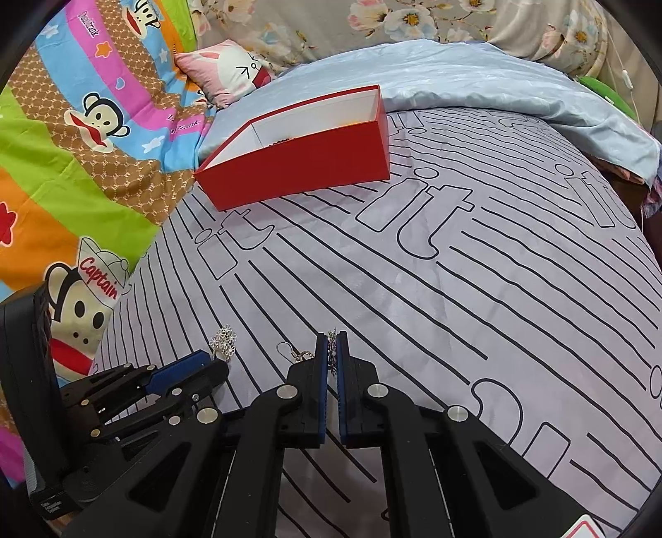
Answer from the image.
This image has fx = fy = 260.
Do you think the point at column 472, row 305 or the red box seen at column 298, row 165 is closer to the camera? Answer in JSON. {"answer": "point at column 472, row 305"}
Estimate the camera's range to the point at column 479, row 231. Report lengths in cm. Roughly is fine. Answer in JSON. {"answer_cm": 17}
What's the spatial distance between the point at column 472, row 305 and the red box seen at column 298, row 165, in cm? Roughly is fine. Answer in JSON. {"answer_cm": 21}
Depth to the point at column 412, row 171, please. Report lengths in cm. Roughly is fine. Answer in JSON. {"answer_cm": 24}
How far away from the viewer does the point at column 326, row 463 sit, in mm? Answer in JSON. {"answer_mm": 116}
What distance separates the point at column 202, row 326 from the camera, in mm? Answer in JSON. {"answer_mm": 204}
